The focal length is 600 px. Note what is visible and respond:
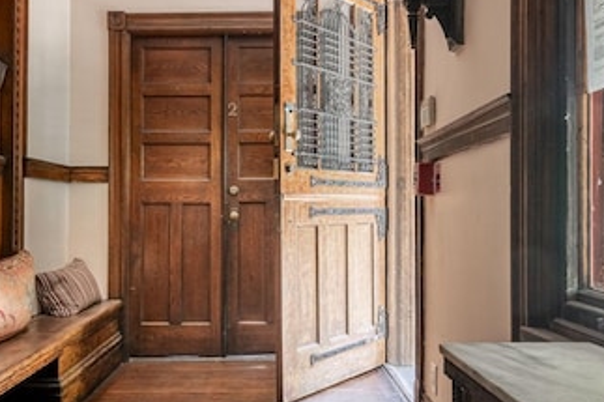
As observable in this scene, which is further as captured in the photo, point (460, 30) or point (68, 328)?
point (68, 328)

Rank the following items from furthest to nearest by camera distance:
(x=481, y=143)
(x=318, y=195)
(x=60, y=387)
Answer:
(x=318, y=195) > (x=60, y=387) > (x=481, y=143)

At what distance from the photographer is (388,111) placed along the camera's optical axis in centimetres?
371

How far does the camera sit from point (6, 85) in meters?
3.04

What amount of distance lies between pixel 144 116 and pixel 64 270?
3.73 ft

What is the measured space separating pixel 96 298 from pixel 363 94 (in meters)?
1.99

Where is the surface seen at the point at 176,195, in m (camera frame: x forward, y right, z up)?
(3.86, -0.82, 0.03)

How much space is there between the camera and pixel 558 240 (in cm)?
151

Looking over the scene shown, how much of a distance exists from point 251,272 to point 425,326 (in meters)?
1.54

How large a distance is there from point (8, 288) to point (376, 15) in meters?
2.51

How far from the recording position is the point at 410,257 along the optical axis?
3597 millimetres

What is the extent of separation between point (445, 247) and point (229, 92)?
2067mm

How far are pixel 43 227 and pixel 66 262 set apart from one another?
370mm

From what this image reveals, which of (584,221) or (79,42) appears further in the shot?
(79,42)

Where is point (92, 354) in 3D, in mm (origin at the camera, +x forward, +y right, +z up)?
(3051, -1107, -809)

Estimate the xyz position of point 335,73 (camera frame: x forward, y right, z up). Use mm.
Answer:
(3271, 166, 672)

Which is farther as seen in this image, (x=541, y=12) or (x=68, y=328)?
(x=68, y=328)

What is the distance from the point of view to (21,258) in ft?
9.34

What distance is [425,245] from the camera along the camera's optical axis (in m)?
2.65

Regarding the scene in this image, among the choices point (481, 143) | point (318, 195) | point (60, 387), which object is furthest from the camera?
point (318, 195)

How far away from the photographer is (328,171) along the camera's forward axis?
10.5ft

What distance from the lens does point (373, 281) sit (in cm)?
350

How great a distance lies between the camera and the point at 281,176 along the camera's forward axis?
2.88m
